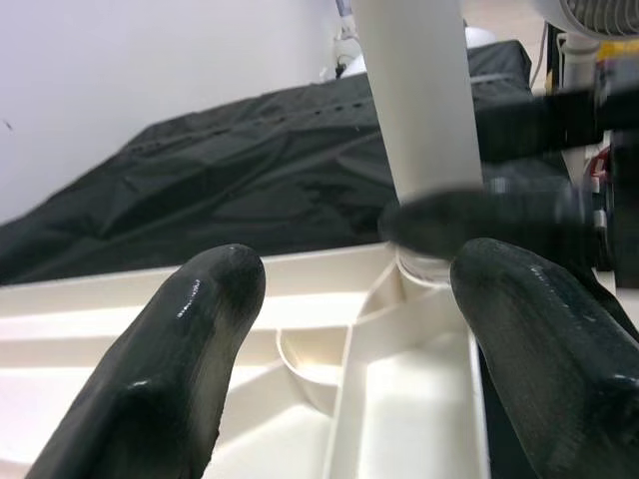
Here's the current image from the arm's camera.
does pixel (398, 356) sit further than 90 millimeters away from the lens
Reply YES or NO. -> YES
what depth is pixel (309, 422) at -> 172 millimeters
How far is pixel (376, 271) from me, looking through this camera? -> 200 millimeters
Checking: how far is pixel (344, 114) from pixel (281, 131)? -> 70 millimeters
